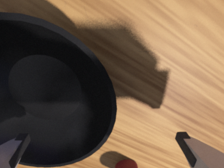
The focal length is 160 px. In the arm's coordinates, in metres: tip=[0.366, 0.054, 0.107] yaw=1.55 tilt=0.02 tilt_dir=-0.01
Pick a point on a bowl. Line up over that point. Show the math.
Bowl: pixel (45, 91)
Where the gripper would land: (103, 114)
Gap right in the picture ≈ -0.045 m
Gap up in the picture ≈ 0.025 m
Picture right, in the arm's axes = (cos(yaw), sin(yaw)) = (cos(1.55), sin(1.55)) = (0.021, 1.000)
Picture up, in the arm's axes = (-sin(yaw), cos(yaw)) = (-1.000, 0.021)
Move = gap right · picture right + gap up · picture up = -0.045 · (0.021, 1.000) + 0.025 · (-1.000, 0.021) = (-0.026, -0.044) m
Goal = tip + move = (0.366, 0.054) + (-0.026, -0.044) = (0.340, 0.010) m
Length of the move = √((-0.026)² + (-0.044)²) = 0.051 m
Already lined up (within 0.02 m)? 0.051 ≥ 0.02, so no
